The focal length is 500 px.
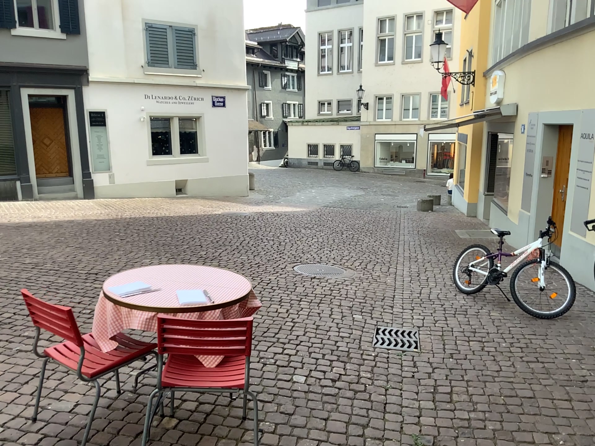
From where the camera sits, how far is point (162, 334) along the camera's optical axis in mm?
2217

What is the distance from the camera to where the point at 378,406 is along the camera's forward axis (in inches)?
119

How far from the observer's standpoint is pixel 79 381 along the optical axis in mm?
3090

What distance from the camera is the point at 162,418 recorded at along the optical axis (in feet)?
8.95

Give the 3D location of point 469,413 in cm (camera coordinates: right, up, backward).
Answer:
(106, -114, -295)

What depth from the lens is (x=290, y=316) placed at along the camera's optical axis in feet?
15.4

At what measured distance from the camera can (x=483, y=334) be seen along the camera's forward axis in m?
4.35

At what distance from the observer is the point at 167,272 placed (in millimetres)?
2973

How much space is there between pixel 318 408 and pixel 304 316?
1.78 metres

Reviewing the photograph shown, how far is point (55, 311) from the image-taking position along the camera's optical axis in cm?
238

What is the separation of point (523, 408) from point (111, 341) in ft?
7.99

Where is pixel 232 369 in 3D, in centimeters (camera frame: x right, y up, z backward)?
(-28, -69, -233)

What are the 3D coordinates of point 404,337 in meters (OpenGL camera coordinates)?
(0.97, -0.98, -4.28)

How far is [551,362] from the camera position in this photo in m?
3.73
